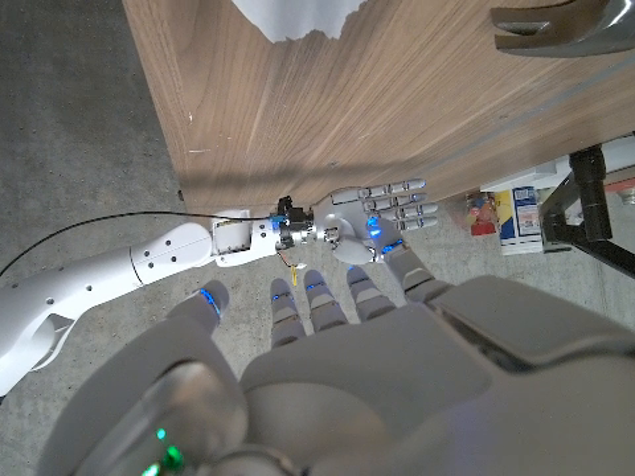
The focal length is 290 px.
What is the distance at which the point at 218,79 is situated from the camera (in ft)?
0.871

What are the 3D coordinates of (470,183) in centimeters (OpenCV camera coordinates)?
(35.6, -11.8, 76.9)

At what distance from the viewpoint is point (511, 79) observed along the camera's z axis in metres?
0.347

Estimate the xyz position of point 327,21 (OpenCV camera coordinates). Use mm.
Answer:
(5, -145, 225)

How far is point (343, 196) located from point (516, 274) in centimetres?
108.8

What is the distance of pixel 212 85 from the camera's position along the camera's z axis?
10.66 inches

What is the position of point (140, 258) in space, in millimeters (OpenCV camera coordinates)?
(-269, 29, 410)

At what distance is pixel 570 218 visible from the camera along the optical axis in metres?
0.880

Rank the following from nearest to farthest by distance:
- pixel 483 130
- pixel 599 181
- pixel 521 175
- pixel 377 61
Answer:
1. pixel 377 61
2. pixel 483 130
3. pixel 599 181
4. pixel 521 175

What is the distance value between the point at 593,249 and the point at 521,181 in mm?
229

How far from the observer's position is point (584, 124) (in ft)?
1.643

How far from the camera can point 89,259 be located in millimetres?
389

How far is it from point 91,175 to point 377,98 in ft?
2.820

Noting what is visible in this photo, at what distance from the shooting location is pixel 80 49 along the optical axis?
0.807 meters

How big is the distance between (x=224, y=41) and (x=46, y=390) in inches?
38.00

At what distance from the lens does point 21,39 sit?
751 mm

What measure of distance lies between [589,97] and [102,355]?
43.25 inches

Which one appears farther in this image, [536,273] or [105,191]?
[536,273]

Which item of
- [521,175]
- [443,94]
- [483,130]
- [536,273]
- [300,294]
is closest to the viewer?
[443,94]

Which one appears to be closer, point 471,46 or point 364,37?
point 364,37

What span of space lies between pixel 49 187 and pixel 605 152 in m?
1.433

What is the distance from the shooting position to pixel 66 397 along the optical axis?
702mm

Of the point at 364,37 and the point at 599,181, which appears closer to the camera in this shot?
the point at 364,37
